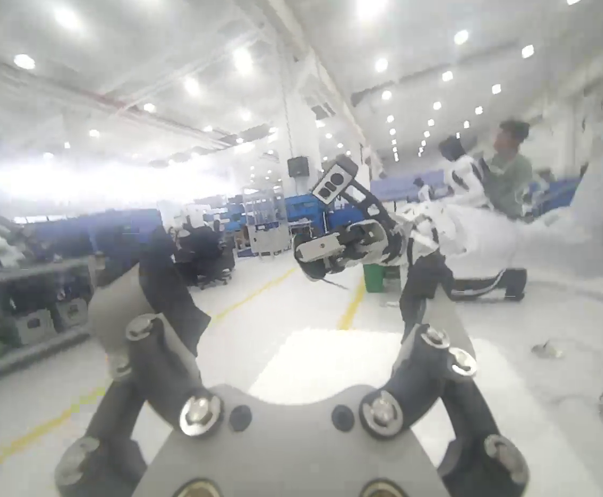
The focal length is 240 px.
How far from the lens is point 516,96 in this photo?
934.1cm

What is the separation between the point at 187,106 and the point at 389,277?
10.559 meters

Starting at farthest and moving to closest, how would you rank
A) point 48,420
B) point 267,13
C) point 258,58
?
point 258,58 → point 267,13 → point 48,420

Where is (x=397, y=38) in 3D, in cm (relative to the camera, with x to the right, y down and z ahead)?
(306.8, -674.3, 770.3)

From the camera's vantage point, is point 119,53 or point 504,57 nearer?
point 119,53

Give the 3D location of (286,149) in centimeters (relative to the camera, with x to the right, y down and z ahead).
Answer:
(-52.2, -338.4, 812.9)

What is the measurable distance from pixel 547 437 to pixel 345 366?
0.382 metres

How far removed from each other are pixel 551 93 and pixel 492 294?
1129.1cm

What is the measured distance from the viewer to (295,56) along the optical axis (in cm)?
743.6

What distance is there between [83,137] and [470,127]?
15730 mm

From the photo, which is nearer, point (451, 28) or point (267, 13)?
point (267, 13)

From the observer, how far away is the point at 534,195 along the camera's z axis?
16.103 feet

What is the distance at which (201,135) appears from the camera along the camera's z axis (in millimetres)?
10535

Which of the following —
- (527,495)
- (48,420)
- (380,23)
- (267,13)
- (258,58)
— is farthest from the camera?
(258,58)

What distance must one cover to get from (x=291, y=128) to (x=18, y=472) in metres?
8.546

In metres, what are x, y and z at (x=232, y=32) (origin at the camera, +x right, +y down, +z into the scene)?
(-2.110, -6.599, 7.239)

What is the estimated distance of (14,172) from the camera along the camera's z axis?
6.962 metres

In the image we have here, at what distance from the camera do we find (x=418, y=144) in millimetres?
11250

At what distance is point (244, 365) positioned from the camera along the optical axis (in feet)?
6.108

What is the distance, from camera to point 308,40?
306.03 inches

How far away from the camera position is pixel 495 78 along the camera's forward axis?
9261 mm

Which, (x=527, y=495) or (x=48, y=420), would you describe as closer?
(x=527, y=495)

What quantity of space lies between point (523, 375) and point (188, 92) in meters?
11.450
